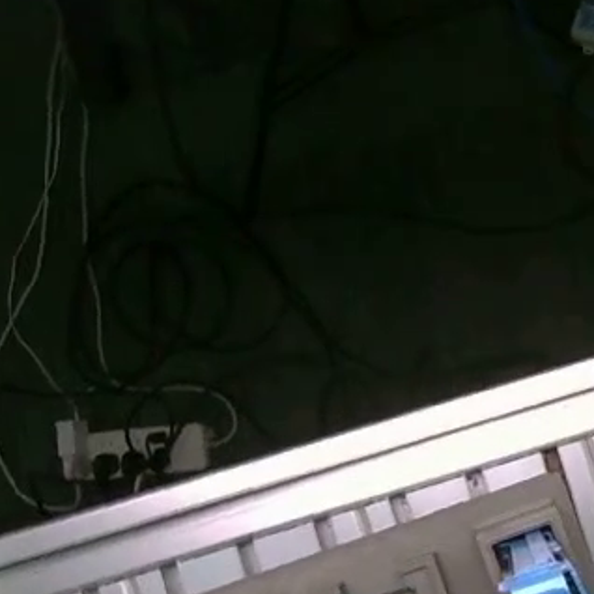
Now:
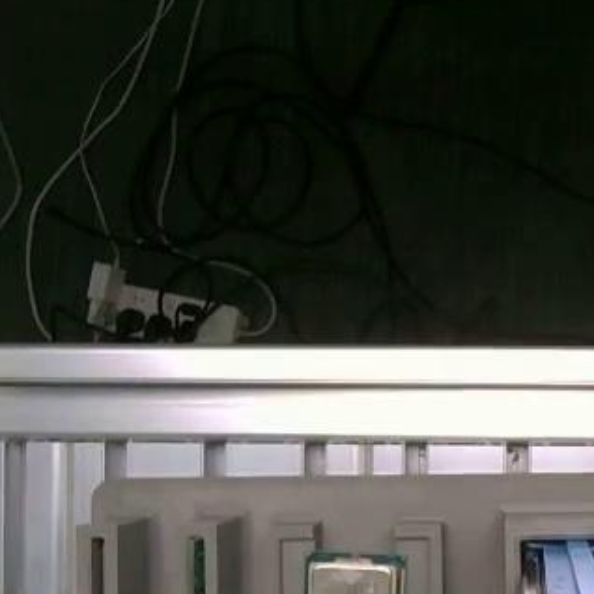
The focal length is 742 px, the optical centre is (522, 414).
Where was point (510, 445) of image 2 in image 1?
[468, 474]
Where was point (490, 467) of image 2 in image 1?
[458, 497]
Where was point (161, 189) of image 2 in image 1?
[97, 337]
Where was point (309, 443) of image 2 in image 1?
[316, 520]
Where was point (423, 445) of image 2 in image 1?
[402, 495]
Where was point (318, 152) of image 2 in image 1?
[231, 261]
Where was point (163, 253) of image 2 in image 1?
[117, 394]
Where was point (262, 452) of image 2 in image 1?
[283, 539]
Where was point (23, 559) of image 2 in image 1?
out of view
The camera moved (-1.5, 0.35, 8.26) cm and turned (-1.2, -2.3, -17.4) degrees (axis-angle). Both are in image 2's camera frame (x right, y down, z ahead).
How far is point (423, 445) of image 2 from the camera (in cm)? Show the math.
Match in image 1: (402, 495)
Lens distortion: small
With the camera's turn undone = (402, 495) rotated by (1.2, 2.3, 17.4) degrees = (416, 444)
Disparity in x = 416 - 423 = -7 px, too small to triangulate
Estimated depth ≈ 28.8 cm
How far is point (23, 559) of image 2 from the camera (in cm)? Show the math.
Match in image 1: out of view, so can't triangulate
Estimated depth ≈ 28.8 cm
